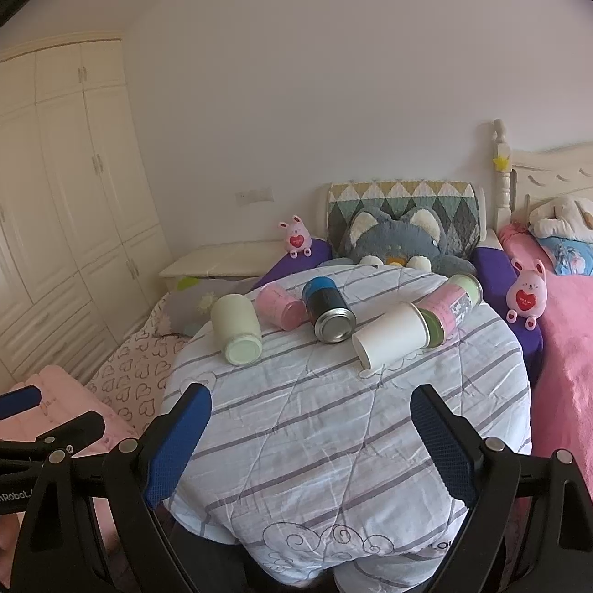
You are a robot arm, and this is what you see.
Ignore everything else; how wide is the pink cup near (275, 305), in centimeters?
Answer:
I'd put it at 5.7 cm.
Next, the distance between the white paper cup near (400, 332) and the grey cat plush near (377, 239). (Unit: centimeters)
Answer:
74.8 cm
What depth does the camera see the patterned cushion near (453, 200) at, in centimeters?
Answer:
Somewhere near 97.0 cm.
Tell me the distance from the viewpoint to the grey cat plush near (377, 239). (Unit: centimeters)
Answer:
Looks like 101.3 cm.
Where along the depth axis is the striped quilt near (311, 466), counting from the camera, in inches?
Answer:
Close to 10.3 in.
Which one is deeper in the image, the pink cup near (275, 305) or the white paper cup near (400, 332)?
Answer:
It would be the pink cup.
